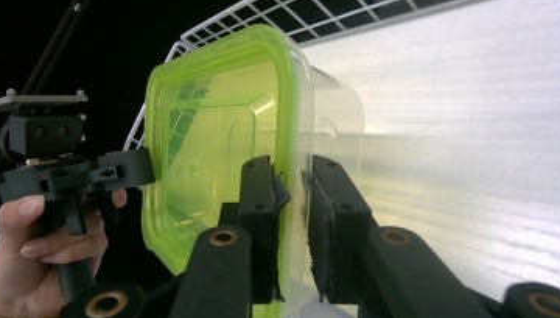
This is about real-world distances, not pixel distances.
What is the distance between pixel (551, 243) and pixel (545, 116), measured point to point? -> roughly 10.6 cm
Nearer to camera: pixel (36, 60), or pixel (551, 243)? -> Pixel (551, 243) is nearer the lens.
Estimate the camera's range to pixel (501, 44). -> The depth is 35.0 cm.
